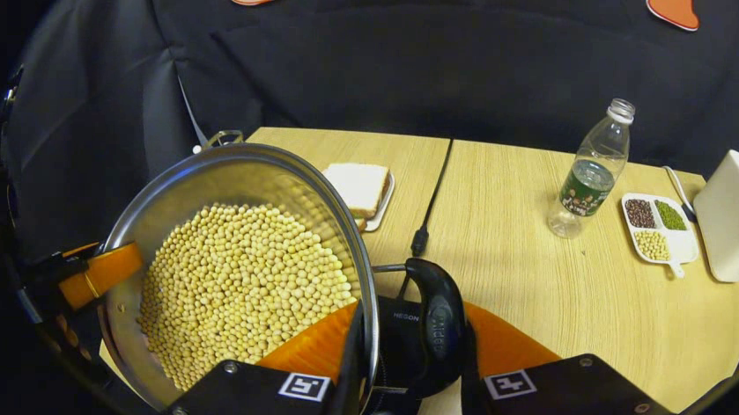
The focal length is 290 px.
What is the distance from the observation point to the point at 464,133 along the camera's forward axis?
2.105 feet

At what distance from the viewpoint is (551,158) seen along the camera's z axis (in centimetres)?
50.5

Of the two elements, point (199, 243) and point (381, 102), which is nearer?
point (199, 243)

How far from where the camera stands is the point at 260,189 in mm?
238

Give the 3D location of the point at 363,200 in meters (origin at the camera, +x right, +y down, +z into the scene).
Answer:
(-0.009, -0.011, 0.430)

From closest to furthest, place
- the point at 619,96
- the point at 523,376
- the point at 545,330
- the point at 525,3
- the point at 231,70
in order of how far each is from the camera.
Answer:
1. the point at 523,376
2. the point at 545,330
3. the point at 525,3
4. the point at 619,96
5. the point at 231,70

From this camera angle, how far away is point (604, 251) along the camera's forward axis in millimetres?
326

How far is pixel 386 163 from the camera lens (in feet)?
1.862

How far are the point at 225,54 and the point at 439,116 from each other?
2.152ft

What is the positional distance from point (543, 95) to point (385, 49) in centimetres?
36.5

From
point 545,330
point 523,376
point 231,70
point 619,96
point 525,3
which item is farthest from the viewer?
point 231,70

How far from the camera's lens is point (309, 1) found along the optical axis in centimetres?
45.4

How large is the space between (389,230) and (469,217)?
0.132m

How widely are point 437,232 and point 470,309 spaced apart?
296mm

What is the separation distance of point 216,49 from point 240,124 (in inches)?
12.26

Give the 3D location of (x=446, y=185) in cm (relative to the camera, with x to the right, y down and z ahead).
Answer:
(13.9, -4.5, 49.8)

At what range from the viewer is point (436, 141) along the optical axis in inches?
23.85

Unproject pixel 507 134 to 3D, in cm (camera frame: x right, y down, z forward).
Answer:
(33.0, -19.7, 59.7)

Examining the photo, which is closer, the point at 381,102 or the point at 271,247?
the point at 271,247

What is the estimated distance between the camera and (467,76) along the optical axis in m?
0.511

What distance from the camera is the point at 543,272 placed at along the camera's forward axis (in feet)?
1.107

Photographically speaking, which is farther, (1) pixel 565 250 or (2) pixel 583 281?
(1) pixel 565 250

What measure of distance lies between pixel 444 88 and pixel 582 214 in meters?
0.419
